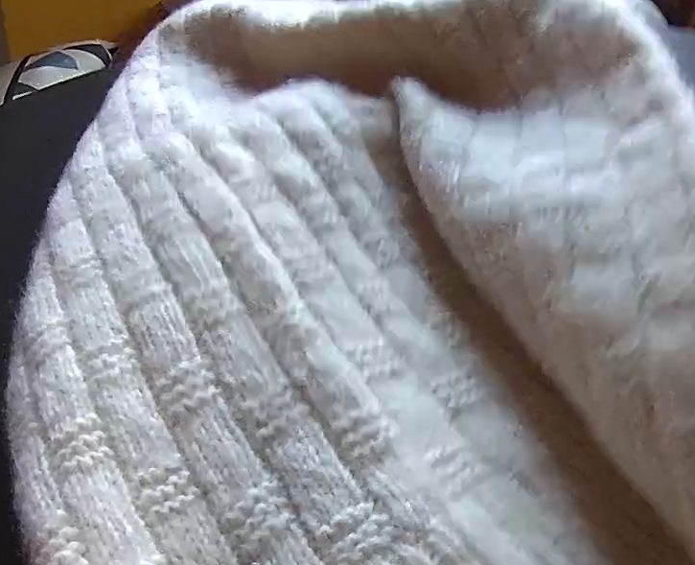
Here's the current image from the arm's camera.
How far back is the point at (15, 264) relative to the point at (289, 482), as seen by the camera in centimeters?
12.1 centimeters

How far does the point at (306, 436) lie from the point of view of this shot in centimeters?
13.4 centimeters

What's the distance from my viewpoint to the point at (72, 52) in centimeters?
73.9 centimeters

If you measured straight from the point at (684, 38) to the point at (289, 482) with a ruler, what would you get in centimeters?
58.9 centimeters

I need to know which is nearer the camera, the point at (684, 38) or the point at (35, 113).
the point at (35, 113)

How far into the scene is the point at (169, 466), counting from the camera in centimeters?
13.3 centimeters

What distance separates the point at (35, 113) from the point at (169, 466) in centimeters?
35.3 centimeters

